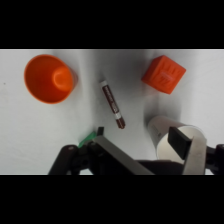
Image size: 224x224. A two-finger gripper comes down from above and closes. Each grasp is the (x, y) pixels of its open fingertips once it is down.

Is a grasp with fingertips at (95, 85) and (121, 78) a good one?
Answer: No

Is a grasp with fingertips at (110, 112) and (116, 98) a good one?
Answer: No

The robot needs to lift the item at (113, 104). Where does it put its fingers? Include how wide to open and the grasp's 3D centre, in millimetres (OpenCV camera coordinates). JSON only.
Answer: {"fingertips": [[106, 108], [120, 102]], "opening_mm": 38, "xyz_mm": [3, -19, 292]}

